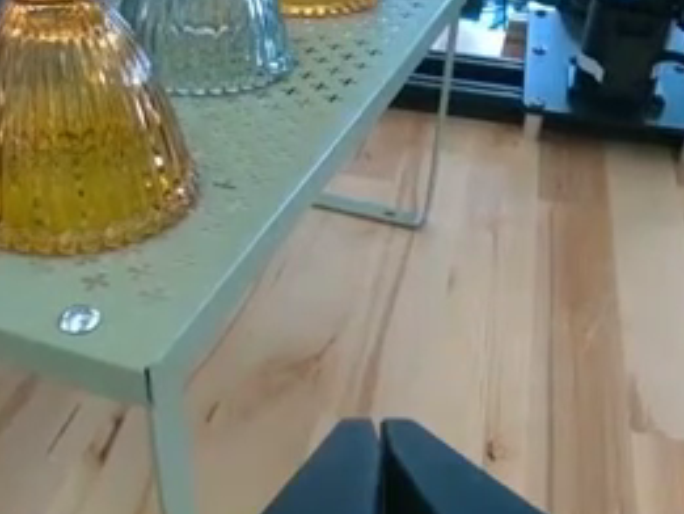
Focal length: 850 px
The actual distance between the spot at pixel [397, 297] and the spot at pixel [449, 478] is close to 15 in.
The actual distance between the spot at pixel [465, 169] and the spot at pixel [140, 85] is close to 16 in.
The actual distance between the spot at pixel [134, 460] and the spot at pixel [336, 250] is close to 8 in.
Measured from the camera, the spot at pixel [336, 250] sits behind the spot at pixel [140, 85] by 11 in.
When the spot at pixel [449, 478] and the spot at pixel [258, 331] are compared by distance to the camera, the closer is the spot at pixel [449, 478].
